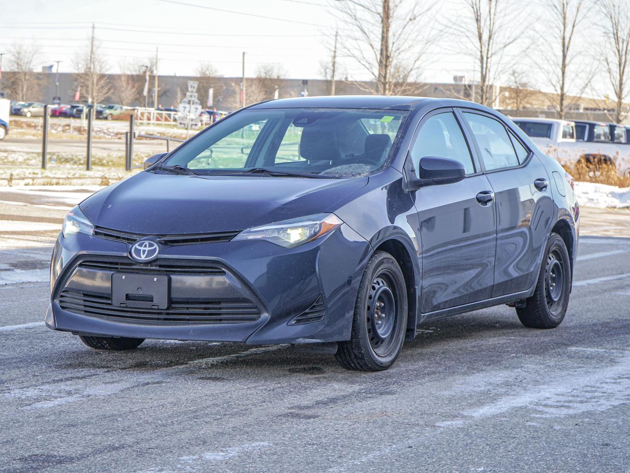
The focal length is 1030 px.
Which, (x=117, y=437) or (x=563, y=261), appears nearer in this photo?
(x=117, y=437)

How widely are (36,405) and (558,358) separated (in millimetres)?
3296

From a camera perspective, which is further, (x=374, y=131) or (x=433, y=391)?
(x=374, y=131)

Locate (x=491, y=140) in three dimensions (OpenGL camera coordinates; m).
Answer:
(1.22, 0.67, -7.17)

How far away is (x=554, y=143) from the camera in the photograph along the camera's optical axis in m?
30.2

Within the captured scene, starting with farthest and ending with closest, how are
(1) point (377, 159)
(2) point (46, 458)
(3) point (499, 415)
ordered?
(1) point (377, 159) > (3) point (499, 415) > (2) point (46, 458)

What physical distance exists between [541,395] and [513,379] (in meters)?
0.41

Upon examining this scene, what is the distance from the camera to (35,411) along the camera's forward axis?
4628 mm

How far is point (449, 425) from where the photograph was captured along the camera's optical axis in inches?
184

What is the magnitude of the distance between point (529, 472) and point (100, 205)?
2823mm

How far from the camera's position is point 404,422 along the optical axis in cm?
470

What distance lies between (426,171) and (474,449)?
2.17 m

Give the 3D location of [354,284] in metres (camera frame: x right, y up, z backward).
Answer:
(0.20, -0.25, -5.40)

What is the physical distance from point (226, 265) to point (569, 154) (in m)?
26.2

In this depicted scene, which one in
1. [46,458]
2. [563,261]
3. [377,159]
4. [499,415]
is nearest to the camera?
[46,458]

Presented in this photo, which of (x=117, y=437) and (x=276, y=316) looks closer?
(x=117, y=437)

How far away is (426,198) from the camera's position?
6.10 metres

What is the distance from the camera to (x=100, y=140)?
5128 cm

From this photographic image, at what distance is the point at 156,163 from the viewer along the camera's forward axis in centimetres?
664

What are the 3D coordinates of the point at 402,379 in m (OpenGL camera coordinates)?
(0.48, -0.78, -5.63)

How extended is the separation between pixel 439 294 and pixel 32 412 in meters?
2.61

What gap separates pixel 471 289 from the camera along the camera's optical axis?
6.55m

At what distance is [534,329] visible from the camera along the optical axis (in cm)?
768
